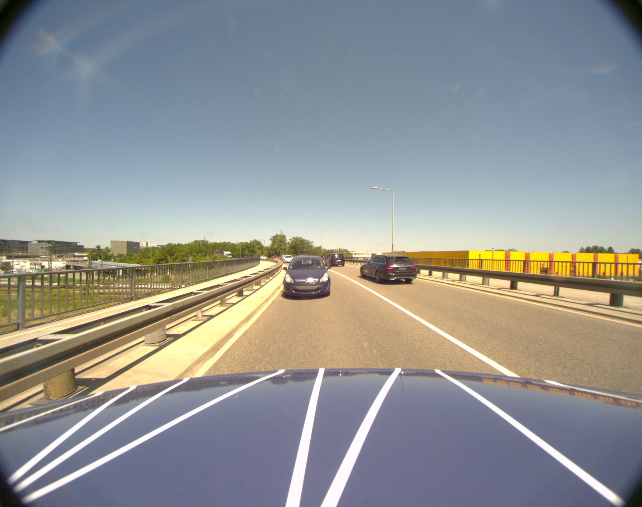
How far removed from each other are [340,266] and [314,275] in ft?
64.8

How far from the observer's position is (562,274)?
8.79m

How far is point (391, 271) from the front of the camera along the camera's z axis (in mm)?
9750

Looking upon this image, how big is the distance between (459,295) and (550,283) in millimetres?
2432

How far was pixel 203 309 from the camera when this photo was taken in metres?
4.51

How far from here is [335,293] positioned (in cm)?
904

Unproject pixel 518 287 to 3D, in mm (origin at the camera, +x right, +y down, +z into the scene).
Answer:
(6926, 1117, 7960)

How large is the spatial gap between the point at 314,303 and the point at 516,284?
7039 mm

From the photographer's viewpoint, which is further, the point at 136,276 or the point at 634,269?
the point at 634,269

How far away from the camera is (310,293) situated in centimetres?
757

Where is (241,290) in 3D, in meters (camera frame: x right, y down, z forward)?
(-2.44, 1.05, 6.77)

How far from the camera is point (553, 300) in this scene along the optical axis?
6.56 metres

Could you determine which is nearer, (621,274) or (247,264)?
(621,274)

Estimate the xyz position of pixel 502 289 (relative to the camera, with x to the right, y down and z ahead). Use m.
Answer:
(6.99, 1.29, 8.73)

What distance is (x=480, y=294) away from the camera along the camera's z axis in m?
8.14

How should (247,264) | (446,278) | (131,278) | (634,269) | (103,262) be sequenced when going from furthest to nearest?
1. (103,262)
2. (247,264)
3. (446,278)
4. (634,269)
5. (131,278)

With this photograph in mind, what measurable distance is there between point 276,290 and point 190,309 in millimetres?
6126

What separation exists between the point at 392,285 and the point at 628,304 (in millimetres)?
6795

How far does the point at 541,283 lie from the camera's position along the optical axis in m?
6.83

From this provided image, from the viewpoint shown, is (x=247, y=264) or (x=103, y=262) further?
(x=103, y=262)

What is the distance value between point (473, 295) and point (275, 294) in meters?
7.46

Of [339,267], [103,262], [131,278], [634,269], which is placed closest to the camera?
[131,278]

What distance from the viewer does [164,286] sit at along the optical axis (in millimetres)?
7797
